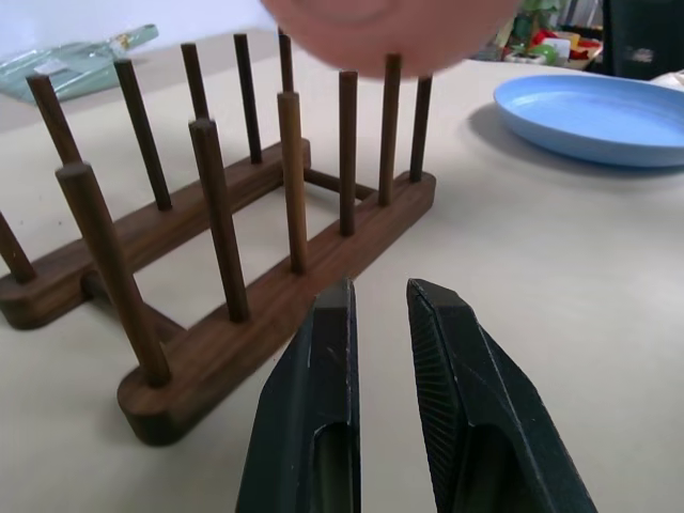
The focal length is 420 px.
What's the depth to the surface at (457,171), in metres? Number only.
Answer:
0.307
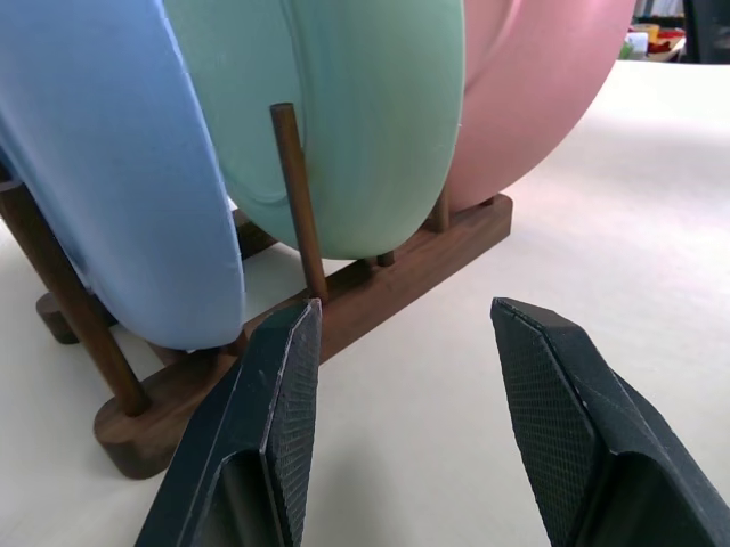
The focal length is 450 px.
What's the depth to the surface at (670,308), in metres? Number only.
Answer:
0.188
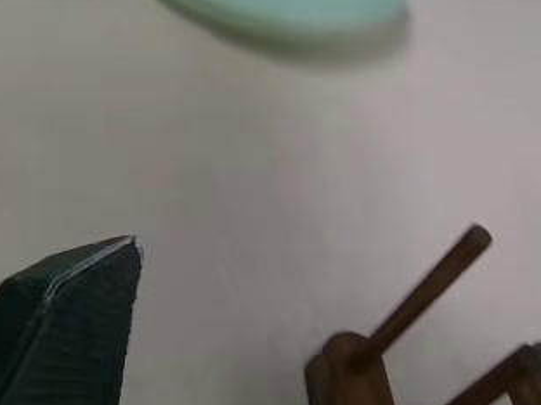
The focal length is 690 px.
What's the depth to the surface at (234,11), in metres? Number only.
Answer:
0.367
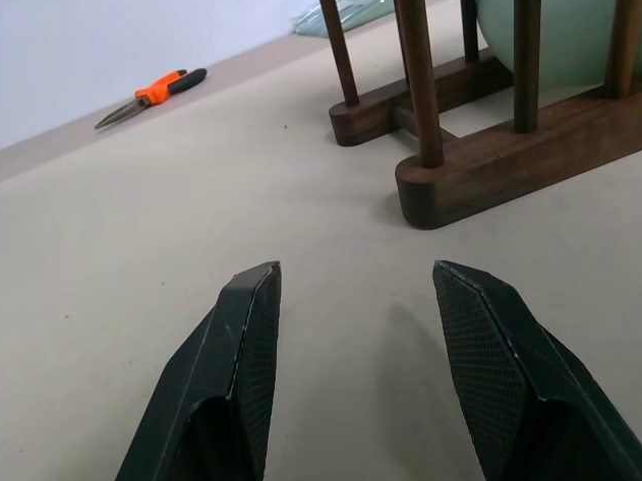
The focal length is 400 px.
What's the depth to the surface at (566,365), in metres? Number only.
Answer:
0.063
